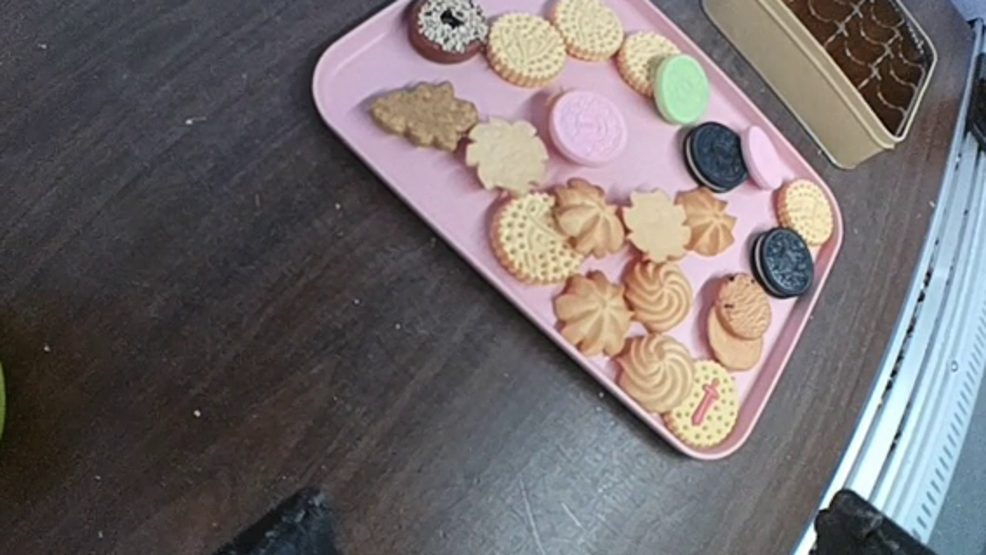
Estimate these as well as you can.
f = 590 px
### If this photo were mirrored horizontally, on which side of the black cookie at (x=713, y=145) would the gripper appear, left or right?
right

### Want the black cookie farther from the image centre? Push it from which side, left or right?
left

